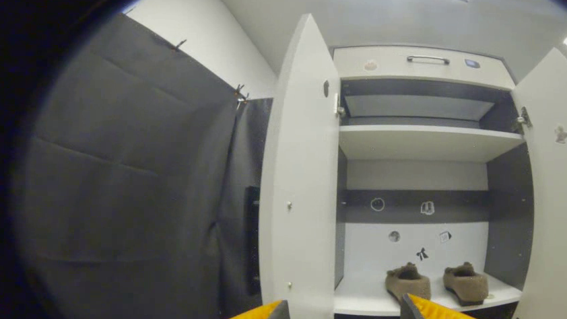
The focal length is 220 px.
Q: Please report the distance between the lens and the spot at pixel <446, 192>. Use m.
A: 0.509
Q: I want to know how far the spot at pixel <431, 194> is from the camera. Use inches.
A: 20.8
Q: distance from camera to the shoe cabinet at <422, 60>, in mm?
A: 430
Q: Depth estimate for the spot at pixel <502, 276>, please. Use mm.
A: 264
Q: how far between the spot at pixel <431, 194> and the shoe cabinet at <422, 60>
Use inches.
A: 17.9
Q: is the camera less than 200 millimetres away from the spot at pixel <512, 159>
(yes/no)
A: no
